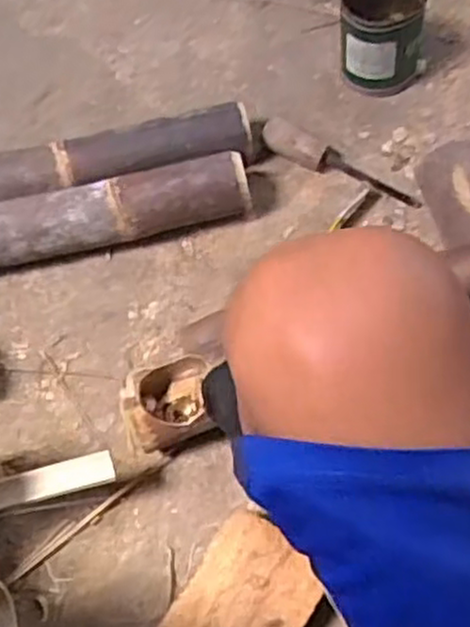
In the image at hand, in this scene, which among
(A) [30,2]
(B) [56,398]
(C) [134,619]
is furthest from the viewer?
(A) [30,2]

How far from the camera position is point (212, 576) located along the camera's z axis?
688 millimetres

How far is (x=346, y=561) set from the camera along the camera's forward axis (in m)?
0.331

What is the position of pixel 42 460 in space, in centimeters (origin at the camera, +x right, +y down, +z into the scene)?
(-20.5, 15.8, 79.1)

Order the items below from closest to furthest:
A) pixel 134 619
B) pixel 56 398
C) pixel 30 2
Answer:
1. pixel 134 619
2. pixel 56 398
3. pixel 30 2

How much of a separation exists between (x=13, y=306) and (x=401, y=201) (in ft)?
1.570

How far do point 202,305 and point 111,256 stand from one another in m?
0.126

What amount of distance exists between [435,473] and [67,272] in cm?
65.2

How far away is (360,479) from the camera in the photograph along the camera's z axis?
30.0 centimetres

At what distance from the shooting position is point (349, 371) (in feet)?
0.975

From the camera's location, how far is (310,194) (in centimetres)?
90.4

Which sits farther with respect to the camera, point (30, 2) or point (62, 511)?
point (30, 2)

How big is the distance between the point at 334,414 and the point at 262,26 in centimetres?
85.4

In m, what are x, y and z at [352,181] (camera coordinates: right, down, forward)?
(0.145, -0.161, 0.906)

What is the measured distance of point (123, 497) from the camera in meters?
0.765

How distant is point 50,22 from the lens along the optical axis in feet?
3.450

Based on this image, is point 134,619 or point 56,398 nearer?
point 134,619

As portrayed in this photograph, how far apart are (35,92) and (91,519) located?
57.3cm

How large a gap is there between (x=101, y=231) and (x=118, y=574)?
371 mm

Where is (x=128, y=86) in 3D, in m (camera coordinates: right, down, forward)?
(-0.144, -0.308, 1.014)

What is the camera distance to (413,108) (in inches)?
37.44

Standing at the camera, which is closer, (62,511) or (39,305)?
(62,511)

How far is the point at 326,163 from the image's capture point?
912mm
